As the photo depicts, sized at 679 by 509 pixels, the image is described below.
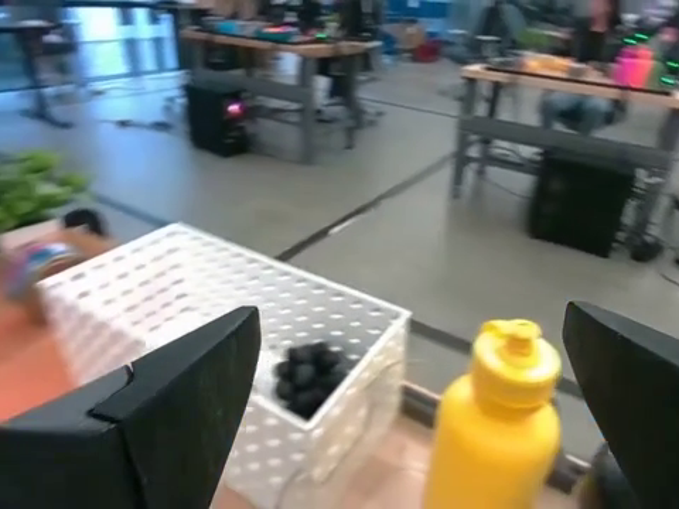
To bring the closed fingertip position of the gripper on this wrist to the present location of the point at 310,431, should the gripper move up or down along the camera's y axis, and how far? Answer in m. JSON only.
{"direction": "down", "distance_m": 0.089}

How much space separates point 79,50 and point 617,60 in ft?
15.20

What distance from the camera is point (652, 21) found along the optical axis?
2.56 meters

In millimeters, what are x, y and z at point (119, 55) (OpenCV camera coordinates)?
(-2221, -2020, 4835)

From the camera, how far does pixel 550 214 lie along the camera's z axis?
2.46m

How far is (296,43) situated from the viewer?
10.508ft

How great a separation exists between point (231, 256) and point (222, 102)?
10.405 ft

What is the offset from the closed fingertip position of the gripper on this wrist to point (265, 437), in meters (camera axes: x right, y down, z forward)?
(-0.068, 0.103, 0.201)

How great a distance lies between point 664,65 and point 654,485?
2.93 metres

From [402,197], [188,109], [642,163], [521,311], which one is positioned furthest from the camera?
[188,109]

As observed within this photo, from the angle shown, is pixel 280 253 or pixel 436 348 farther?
pixel 280 253

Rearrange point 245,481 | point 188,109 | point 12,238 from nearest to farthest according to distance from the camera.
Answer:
point 245,481, point 12,238, point 188,109

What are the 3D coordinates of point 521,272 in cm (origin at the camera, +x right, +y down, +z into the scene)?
(91.2, 8.9, 223.6)

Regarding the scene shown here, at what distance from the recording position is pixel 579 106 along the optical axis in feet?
9.15

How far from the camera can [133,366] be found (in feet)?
0.25

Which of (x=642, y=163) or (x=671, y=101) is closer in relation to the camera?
(x=671, y=101)

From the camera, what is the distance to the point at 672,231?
8.678 feet

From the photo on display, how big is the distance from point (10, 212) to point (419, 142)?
12.329 ft

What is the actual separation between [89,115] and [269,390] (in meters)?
4.70

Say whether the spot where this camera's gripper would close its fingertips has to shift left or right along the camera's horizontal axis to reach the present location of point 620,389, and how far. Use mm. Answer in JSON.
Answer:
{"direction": "right", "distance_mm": 33}

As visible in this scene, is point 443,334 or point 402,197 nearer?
point 443,334

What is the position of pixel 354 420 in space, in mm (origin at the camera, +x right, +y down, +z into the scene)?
(12, 121, 337)

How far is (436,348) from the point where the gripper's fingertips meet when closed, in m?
1.73

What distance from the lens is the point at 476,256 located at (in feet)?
7.71

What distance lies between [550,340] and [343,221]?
132.3cm

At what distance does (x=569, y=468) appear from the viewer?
1.188ft

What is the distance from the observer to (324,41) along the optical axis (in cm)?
328.9
